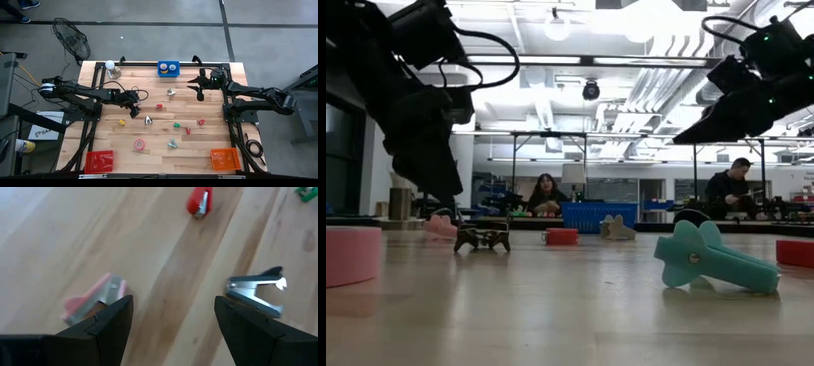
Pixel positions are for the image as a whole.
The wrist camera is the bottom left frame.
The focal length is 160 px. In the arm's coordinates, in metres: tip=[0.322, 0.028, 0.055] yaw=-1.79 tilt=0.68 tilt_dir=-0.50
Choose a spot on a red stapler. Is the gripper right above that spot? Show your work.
Red stapler: pixel (198, 201)
Going straight down, the gripper lands at: (159, 313)
Error right in the picture ≈ 0.039 m
Error up in the picture ≈ 0.118 m
Picture right, in the arm's axes = (cos(yaw), sin(yaw)) = (cos(-1.79), sin(-1.79)) = (-0.217, -0.976)
Picture up, in the arm's axes = (-sin(yaw), cos(yaw)) = (0.976, -0.217)
Move = error right · picture right + error up · picture up = 0.039 · (-0.217, -0.976) + 0.118 · (0.976, -0.217) = (0.107, -0.064) m
Goal = tip + move = (0.322, 0.028) + (0.107, -0.064) = (0.429, -0.036) m
Length of the move = √(0.107² + (-0.064)²) = 0.125 m
Lined up (within 0.02 m)? 0.125 ≥ 0.02, so no
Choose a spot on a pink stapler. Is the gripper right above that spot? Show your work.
Pink stapler: pixel (92, 301)
Going straight down, the gripper lands at: (159, 313)
Error right in the picture ≈ -0.060 m
Error up in the picture ≈ 0.008 m
Picture right, in the arm's axes = (cos(yaw), sin(yaw)) = (cos(-1.79), sin(-1.79)) = (-0.217, -0.976)
Picture up, in the arm's axes = (-sin(yaw), cos(yaw)) = (0.976, -0.217)
Move = error right · picture right + error up · picture up = -0.060 · (-0.217, -0.976) + 0.008 · (0.976, -0.217) = (0.021, 0.057) m
Goal = tip + move = (0.322, 0.028) + (0.021, 0.057) = (0.343, 0.085) m
Length of the move = √(0.021² + 0.057²) = 0.061 m
Lined up (within 0.02 m)? 0.061 ≥ 0.02, so no
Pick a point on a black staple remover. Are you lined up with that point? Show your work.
Black staple remover: pixel (247, 292)
Going straight down, the gripper lands at: (159, 313)
Error right in the picture ≈ 0.088 m
Error up in the picture ≈ 0.021 m
Picture right, in the arm's axes = (cos(yaw), sin(yaw)) = (cos(-1.79), sin(-1.79)) = (-0.217, -0.976)
Picture up, in the arm's axes = (-sin(yaw), cos(yaw)) = (0.976, -0.217)
Move = error right · picture right + error up · picture up = 0.088 · (-0.217, -0.976) + 0.021 · (0.976, -0.217) = (0.001, -0.090) m
Goal = tip + move = (0.322, 0.028) + (0.001, -0.090) = (0.323, -0.062) m
Length of the move = √(0.001² + (-0.090)²) = 0.090 m
Lined up (within 0.02 m)? 0.090 ≥ 0.02, so no
